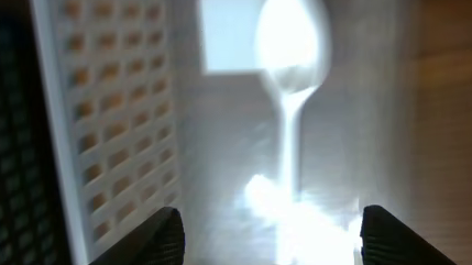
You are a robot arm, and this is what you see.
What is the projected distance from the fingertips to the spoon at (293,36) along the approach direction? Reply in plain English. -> Along the tool axis, the spoon at (293,36) sits beyond the tool tip by 0.12 m.
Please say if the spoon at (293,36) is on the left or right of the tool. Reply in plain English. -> With the gripper as reference, the spoon at (293,36) sits to the right.
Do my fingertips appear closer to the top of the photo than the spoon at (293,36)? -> No.
